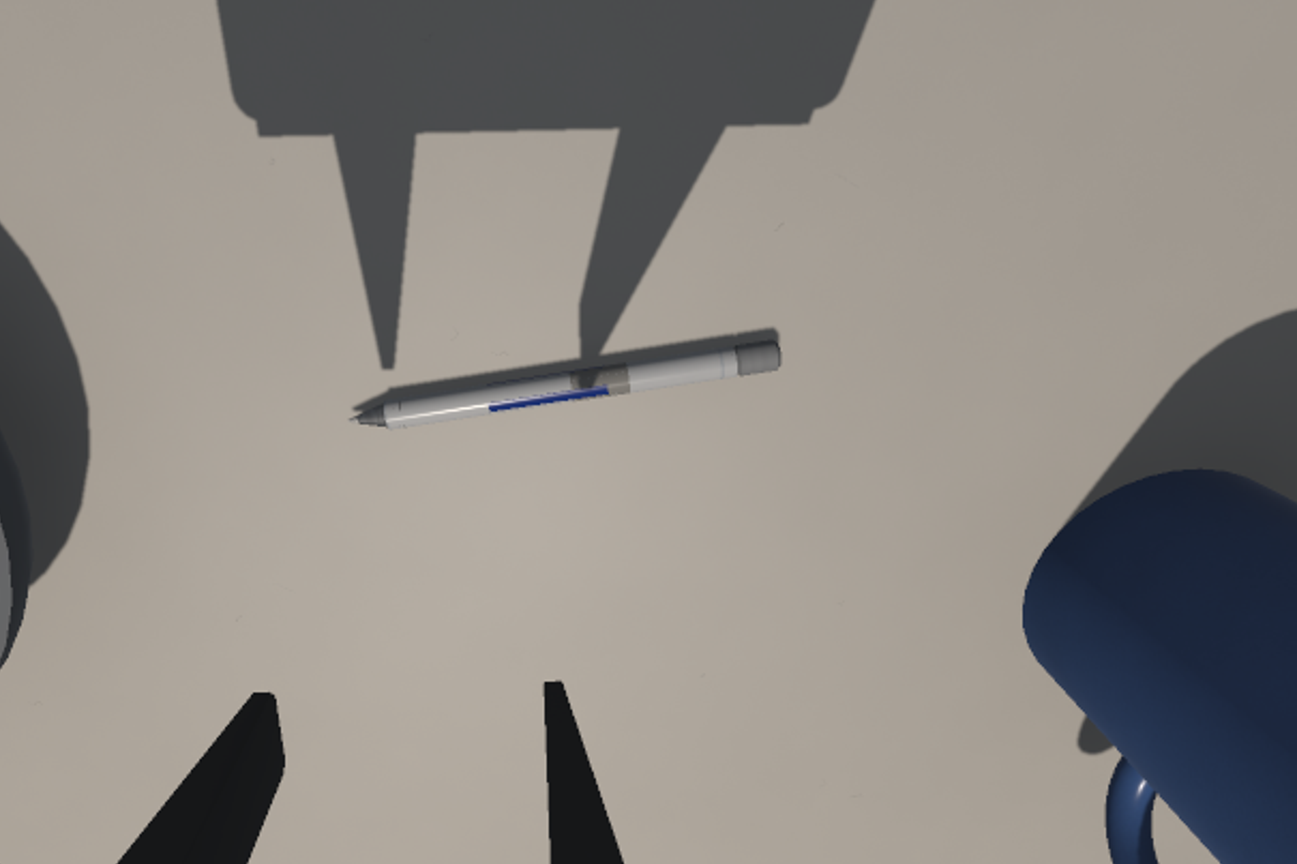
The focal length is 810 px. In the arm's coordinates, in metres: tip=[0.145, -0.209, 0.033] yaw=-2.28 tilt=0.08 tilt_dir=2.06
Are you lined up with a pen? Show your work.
Pen: pixel (575, 384)
Going straight down, the gripper lands at: (463, 492)
Offset right in the image: about 0.029 m
Offset up in the image: about 0.030 m
Image right, in the arm's axes = (cos(yaw), sin(yaw)) = (cos(-2.28), sin(-2.28)) = (-0.651, -0.759)
Image up, in the arm's axes = (-sin(yaw), cos(yaw)) = (0.759, -0.651)
Move = offset right * image right + offset up * image up = 0.029 * (-0.651, -0.759) + 0.030 * (0.759, -0.651) = (0.004, -0.042) m
New position = tip + move = (0.145, -0.209) + (0.004, -0.042) = (0.149, -0.251) m
Length of the move = sqrt(0.004^2 + (-0.042)^2) = 0.042 m
Lined up (within 0.02 m)? 0.042 >= 0.02, so no
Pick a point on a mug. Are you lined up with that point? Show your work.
Mug: pixel (1193, 699)
Going straight down, the gripper lands at: (463, 492)
Offset right in the image: about 0.150 m
Offset up in the image: about -0.024 m
Image right, in the arm's axes = (cos(yaw), sin(yaw)) = (cos(-2.28), sin(-2.28)) = (-0.651, -0.759)
Image up, in the arm's axes = (-sin(yaw), cos(yaw)) = (0.759, -0.651)
Move = offset right * image right + offset up * image up = 0.150 * (-0.651, -0.759) + (-0.024) * (0.759, -0.651) = (-0.116, -0.098) m
New position = tip + move = (0.145, -0.209) + (-0.116, -0.098) = (0.029, -0.307) m
Length of the move = sqrt((-0.116)^2 + (-0.098)^2) = 0.152 m
Lined up (within 0.02 m)? 0.152 >= 0.02, so no
